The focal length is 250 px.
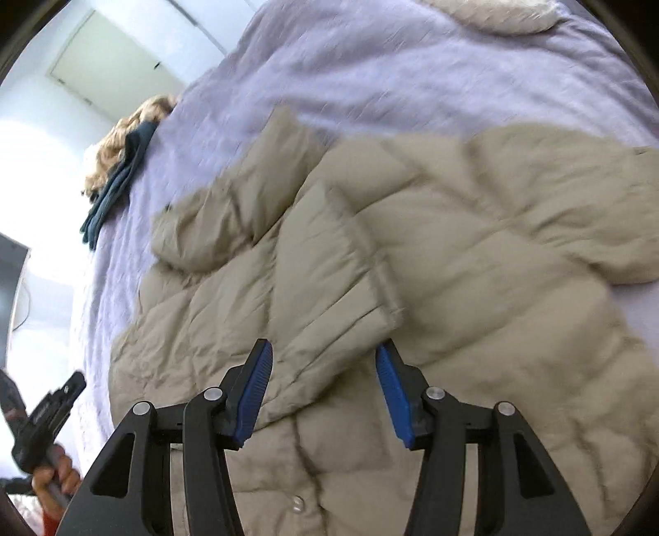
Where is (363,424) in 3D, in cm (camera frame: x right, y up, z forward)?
(2.7, -9.2, 14.2)

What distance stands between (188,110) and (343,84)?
0.454 m

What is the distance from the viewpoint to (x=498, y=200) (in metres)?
0.144

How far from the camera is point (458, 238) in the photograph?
0.499 ft

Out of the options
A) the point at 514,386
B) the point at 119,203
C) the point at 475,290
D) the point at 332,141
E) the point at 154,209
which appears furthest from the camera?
the point at 119,203

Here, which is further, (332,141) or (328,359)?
(332,141)

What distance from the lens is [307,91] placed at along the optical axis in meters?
0.308

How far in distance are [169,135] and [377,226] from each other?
2.113 feet

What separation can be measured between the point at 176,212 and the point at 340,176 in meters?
0.209

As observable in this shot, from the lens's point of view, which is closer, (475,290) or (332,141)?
(475,290)

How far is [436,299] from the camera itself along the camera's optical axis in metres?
0.148

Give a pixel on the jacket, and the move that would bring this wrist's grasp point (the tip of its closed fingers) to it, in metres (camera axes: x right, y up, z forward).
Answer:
(494, 256), offset (0.112, 0.053, 0.008)

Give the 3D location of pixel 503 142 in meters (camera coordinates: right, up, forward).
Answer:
(0.153, 0.117, 0.148)

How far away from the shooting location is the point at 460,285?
0.143 meters

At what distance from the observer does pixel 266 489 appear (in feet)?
0.472

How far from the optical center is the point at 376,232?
18.0 centimetres

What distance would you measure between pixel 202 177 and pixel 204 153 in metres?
0.079

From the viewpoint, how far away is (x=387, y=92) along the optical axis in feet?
0.834
